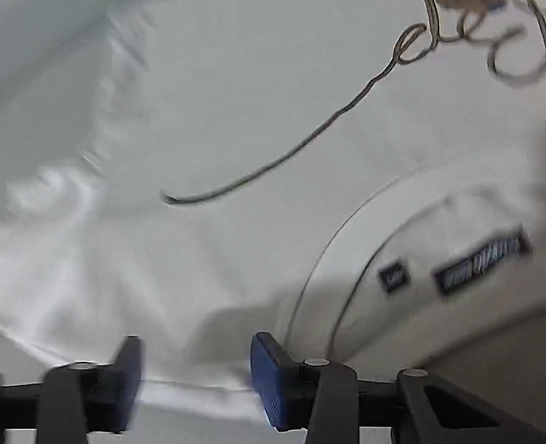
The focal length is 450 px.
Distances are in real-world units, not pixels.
distance point column 267, row 348 to point column 109, row 404: 4.9 cm
point column 473, row 35 depth: 21.8 cm
dist point column 68, row 149 to point column 490, row 191: 32.9 cm
point column 109, row 404 depth (from camera): 9.0 cm
depth of point column 68, row 149: 35.6 cm
